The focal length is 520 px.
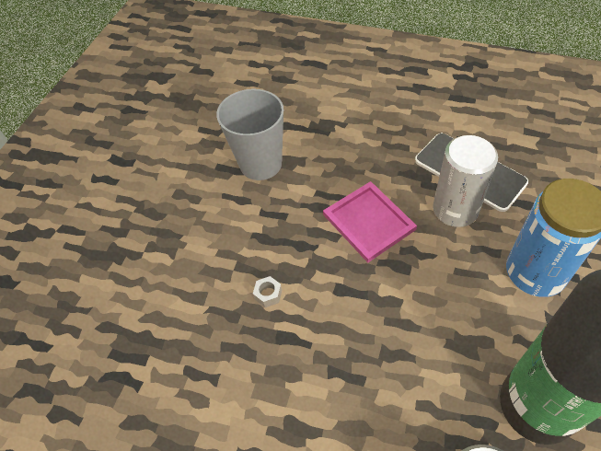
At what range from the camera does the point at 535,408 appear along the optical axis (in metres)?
0.49

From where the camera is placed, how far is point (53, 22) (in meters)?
2.36

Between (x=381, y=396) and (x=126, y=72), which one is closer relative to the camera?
(x=381, y=396)

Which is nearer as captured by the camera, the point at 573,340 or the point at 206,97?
the point at 573,340

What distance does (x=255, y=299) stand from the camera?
67.6 centimetres

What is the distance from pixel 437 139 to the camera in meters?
0.81

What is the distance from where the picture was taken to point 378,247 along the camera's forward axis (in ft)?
2.29

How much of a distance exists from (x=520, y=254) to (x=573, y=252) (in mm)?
72

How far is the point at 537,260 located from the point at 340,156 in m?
0.34

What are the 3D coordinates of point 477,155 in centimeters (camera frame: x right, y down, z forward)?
(22.0, -8.8, 63.4)

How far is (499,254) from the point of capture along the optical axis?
689 millimetres

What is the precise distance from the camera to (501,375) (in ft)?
1.96

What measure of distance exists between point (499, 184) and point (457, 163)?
0.16 meters

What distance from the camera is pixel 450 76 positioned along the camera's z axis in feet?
2.96

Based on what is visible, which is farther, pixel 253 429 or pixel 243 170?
pixel 243 170

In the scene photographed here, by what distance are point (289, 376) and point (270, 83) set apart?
52.5 centimetres

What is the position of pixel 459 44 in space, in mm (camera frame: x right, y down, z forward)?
(297, -338, 950)
